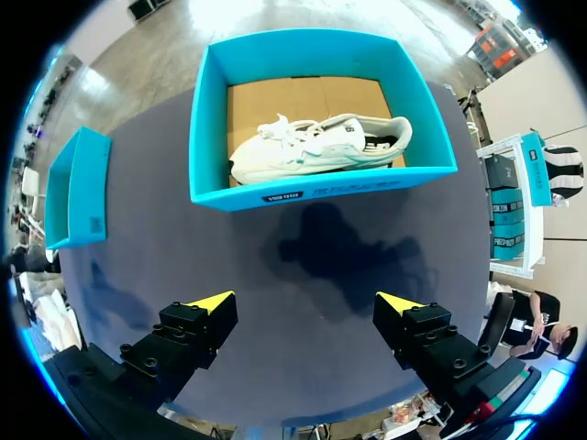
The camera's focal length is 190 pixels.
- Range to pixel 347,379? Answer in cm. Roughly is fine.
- approx. 35 centimeters
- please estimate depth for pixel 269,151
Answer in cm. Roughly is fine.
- approx. 26 centimeters
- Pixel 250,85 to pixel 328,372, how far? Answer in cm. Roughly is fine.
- approx. 66 centimeters
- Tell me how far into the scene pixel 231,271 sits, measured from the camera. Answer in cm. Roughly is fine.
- approx. 33 centimeters
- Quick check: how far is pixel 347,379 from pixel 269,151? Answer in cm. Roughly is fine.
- approx. 51 centimeters
